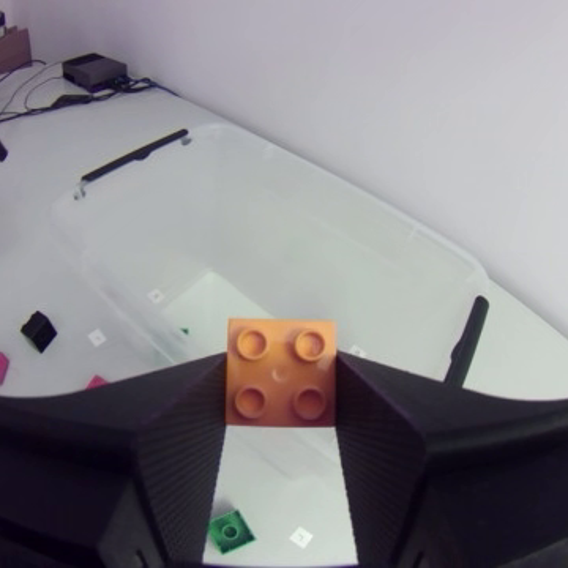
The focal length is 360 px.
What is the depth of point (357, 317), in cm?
32.9
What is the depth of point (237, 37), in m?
0.587
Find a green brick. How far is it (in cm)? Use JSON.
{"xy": [224, 534], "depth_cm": 22.2}
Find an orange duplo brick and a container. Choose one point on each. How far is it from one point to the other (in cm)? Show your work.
Orange duplo brick: at (280, 371), depth ~ 9.8 cm
Container: at (267, 205), depth ~ 32.8 cm
Offset in the image plane ~ 8.6 cm
Depth offset = 32.8 - 9.8 = 23.0 cm
Distance = sqrt(offset in the image plane**2 + depth offset**2) = sqrt(8.6**2 + 23.0**2) = 24.6 cm
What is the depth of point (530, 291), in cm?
47.5
